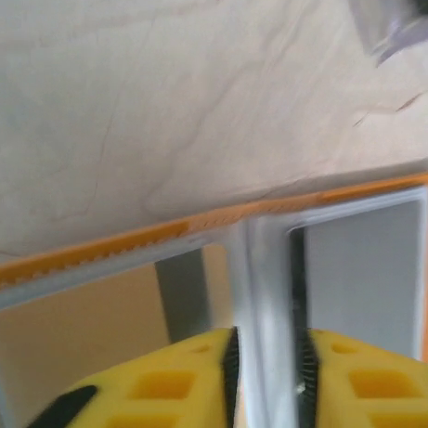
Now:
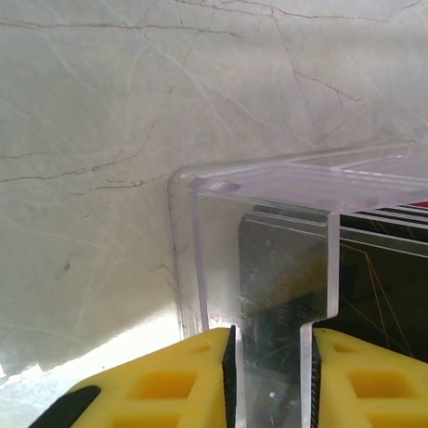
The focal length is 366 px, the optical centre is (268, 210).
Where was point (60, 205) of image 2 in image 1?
out of view
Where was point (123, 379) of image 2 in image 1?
on the gripper
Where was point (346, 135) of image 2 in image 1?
out of view
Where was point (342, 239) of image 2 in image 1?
out of view
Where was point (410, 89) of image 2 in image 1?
out of view
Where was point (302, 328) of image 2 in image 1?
moved
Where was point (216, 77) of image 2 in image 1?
out of view
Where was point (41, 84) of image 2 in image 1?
out of view
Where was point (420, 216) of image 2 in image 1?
moved
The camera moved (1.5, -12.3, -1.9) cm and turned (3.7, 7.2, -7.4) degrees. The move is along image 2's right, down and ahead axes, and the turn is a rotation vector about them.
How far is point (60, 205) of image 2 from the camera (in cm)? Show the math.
In image 1: out of view, so can't triangulate
Depth ≈ 8.4 cm
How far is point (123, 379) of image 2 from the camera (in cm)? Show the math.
In image 1: it moves with the camera, so can't triangulate
Depth ≈ 6.5 cm
